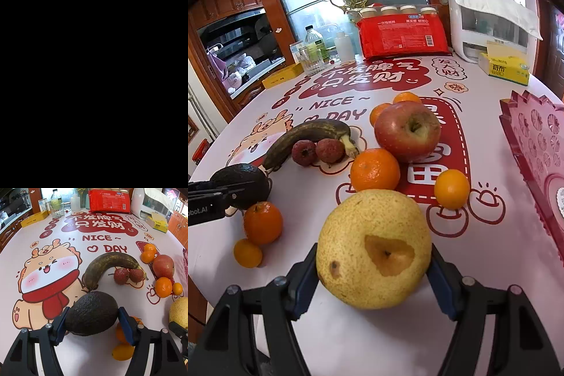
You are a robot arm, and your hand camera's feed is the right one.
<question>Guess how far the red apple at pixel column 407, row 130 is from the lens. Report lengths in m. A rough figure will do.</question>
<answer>0.15 m.</answer>
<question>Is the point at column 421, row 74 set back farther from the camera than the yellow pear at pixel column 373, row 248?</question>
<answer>Yes.</answer>
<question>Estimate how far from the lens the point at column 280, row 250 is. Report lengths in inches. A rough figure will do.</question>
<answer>It's roughly 6 in from the lens.</answer>
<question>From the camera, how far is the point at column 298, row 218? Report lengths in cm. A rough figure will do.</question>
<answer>17 cm.</answer>
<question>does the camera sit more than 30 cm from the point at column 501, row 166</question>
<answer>No.</answer>
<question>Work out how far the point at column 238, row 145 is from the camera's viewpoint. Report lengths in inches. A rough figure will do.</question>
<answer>13 in, roughly.</answer>
